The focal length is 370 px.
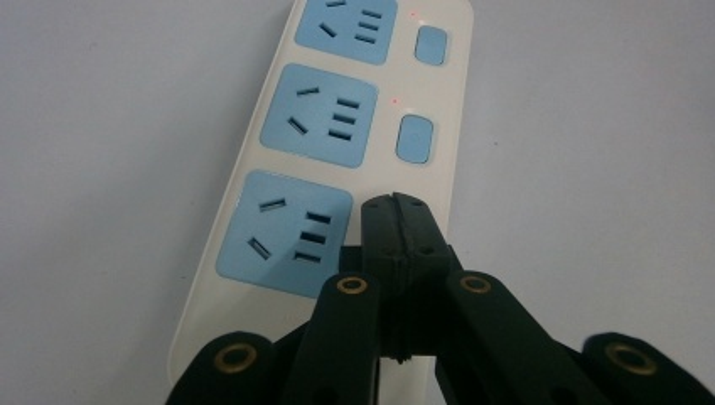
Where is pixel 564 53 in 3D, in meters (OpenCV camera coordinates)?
(0.107, -0.077, 0.188)

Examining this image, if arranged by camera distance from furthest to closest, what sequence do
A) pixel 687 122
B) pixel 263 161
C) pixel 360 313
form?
pixel 687 122 > pixel 263 161 > pixel 360 313

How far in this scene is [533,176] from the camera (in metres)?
0.162

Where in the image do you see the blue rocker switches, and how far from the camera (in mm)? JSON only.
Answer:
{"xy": [413, 139], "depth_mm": 127}

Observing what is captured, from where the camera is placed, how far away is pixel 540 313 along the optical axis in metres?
0.143

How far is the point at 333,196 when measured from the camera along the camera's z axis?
0.380 ft

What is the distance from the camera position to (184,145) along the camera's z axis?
0.478 feet

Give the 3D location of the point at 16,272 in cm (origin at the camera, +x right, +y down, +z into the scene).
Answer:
(-11.7, 2.4, 12.4)

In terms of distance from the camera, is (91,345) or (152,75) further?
(152,75)

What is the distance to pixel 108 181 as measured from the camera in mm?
138

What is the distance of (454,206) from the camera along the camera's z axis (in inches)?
6.02

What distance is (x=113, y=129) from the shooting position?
0.144 m

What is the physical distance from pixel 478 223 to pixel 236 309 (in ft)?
0.326

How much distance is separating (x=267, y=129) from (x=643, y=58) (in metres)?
0.203

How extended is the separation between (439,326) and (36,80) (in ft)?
0.588

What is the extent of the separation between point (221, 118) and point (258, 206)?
0.197ft

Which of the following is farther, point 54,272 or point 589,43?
point 589,43

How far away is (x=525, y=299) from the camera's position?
0.144 metres
